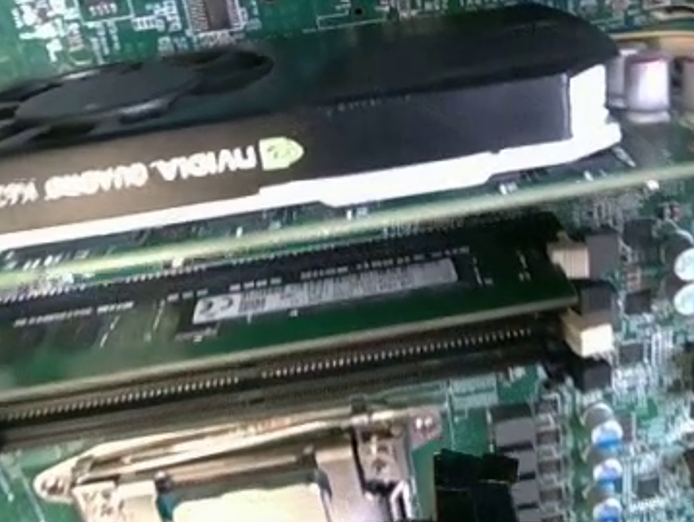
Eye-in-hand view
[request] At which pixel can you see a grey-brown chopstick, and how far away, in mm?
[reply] No grey-brown chopstick in view
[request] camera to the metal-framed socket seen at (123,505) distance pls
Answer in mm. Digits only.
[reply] 196
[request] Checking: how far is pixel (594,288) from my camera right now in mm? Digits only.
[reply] 157
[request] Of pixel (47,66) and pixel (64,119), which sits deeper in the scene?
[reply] pixel (47,66)
